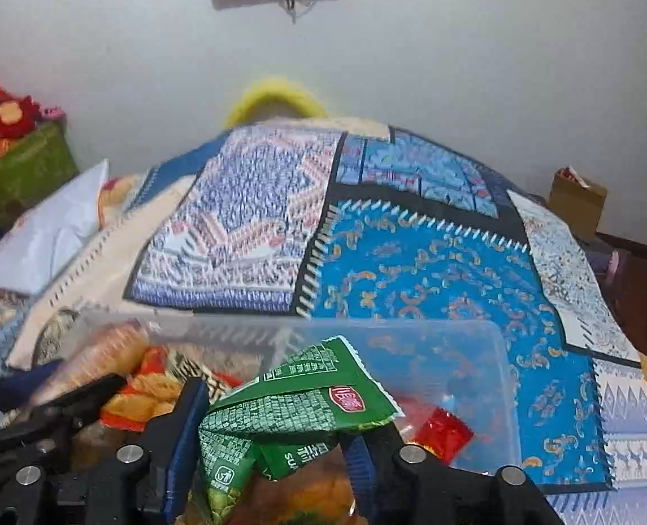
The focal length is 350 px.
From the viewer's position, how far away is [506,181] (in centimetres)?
46.9

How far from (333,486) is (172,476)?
72 millimetres

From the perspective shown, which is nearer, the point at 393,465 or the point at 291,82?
the point at 393,465

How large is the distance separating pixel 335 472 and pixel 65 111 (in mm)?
1741

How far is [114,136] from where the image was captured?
1262 mm

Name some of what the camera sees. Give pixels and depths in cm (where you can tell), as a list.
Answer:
- green snack packet (300, 410): 9.0 cm
- cardboard box (577, 200)
- green box (13, 171): 94.3 cm

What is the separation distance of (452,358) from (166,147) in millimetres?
1435

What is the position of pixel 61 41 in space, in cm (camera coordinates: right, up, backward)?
(-101.8, 99.4, -93.6)

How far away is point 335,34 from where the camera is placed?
3.200 feet

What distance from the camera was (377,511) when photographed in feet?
0.200

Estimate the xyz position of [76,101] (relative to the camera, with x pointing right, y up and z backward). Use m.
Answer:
(-1.031, 0.757, -1.136)

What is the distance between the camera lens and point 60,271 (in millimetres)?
399

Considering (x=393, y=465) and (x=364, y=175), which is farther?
(x=364, y=175)

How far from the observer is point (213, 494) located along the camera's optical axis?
75 millimetres

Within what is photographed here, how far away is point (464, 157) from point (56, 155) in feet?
5.190

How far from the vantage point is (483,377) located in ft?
0.517

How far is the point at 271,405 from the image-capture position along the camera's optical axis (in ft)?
0.305

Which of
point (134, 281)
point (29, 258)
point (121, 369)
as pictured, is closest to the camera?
point (121, 369)
